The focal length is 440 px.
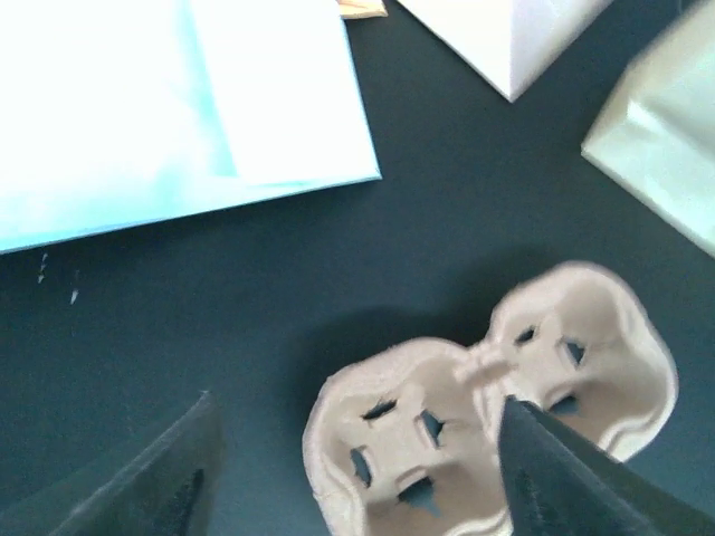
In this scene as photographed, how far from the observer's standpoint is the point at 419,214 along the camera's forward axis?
11.76 inches

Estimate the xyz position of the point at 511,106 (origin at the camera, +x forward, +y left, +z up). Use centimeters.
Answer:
(34.1, -11.9, 12.9)

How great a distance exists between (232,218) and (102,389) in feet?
0.39

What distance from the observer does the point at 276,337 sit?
257mm

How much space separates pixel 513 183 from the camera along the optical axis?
0.32m

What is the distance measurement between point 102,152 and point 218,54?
0.08m

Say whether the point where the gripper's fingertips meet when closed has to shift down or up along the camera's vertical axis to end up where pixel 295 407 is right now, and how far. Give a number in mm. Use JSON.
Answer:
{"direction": "down", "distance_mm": 44}

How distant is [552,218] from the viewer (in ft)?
1.04

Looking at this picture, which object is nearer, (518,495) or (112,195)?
(518,495)

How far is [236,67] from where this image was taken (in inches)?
9.08

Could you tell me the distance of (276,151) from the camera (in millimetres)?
238

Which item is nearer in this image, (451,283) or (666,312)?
(451,283)

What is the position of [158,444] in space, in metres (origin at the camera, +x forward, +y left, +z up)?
(0.070, 0.032, -0.028)

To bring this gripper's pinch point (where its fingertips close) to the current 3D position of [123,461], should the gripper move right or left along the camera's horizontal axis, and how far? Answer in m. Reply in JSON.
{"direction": "left", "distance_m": 0.036}

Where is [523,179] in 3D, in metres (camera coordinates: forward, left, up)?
(0.324, -0.122, 0.068)

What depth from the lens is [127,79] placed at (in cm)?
24.1

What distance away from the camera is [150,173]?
0.24 meters

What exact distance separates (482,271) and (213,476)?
23.6 centimetres

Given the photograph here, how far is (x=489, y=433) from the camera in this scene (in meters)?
0.22

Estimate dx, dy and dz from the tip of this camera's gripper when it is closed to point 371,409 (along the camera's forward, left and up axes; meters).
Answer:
(0.153, -0.006, -0.046)

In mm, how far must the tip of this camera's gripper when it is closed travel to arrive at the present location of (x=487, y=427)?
152

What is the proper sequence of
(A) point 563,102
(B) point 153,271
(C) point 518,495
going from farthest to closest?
(A) point 563,102
(B) point 153,271
(C) point 518,495

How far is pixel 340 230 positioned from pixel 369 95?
109 mm

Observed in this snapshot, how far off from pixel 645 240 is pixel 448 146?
0.17 meters

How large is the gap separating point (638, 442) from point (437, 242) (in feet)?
0.53

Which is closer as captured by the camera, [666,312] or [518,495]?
[518,495]

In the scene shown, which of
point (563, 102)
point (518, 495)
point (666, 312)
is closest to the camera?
point (518, 495)
